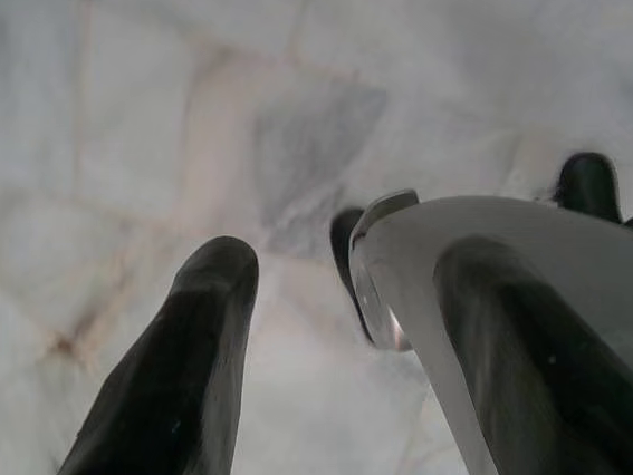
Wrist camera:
> i need the depth for the surface at (540,286)
~7.5 cm.
> i need the depth for the surface at (466,292)
~8.6 cm.
> i need the depth for the surface at (374,47)
~55.0 cm.
